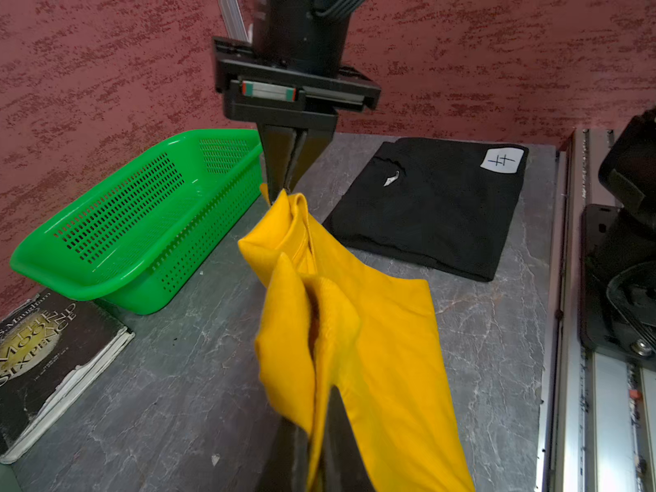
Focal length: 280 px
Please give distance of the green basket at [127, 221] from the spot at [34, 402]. 30.4 centimeters.
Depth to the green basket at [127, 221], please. 51.0 centimeters.
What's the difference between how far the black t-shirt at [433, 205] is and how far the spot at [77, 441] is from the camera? 13.5 centimeters.
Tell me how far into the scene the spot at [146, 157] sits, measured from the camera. 53.6 centimeters.
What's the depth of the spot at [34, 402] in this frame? 29.8 centimeters.
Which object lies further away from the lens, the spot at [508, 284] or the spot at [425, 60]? The spot at [425, 60].
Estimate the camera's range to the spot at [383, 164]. 51.5 centimeters.
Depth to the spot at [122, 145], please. 55.2 centimeters.
